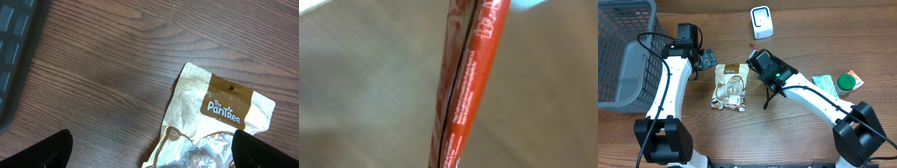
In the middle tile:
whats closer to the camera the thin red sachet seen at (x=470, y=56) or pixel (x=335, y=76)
The thin red sachet seen at (x=470, y=56).
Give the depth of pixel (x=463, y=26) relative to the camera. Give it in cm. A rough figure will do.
8 cm.
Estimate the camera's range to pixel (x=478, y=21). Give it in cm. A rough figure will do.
7 cm.
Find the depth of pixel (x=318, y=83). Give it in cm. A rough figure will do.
18 cm.
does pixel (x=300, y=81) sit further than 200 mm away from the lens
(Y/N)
N.
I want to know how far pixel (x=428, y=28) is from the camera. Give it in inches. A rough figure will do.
9 in.
